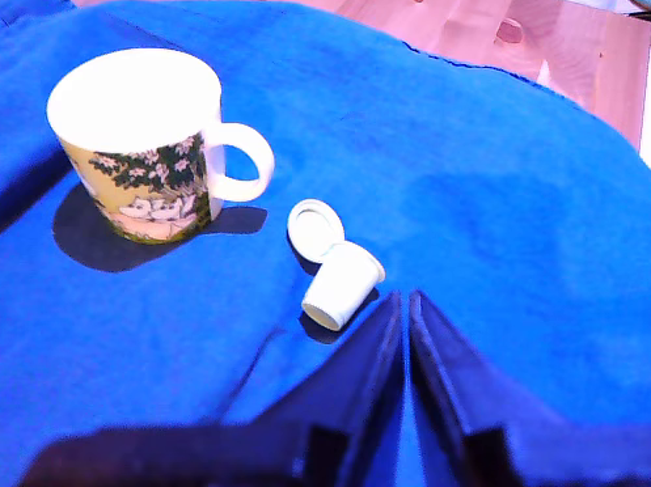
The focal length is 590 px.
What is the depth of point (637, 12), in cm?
200.2
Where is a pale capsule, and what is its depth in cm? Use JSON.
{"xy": [339, 288], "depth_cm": 30.0}
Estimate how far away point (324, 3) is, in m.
0.53
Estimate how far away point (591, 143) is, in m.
0.39
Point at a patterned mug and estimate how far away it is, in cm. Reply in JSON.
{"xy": [147, 148], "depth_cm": 27.8}
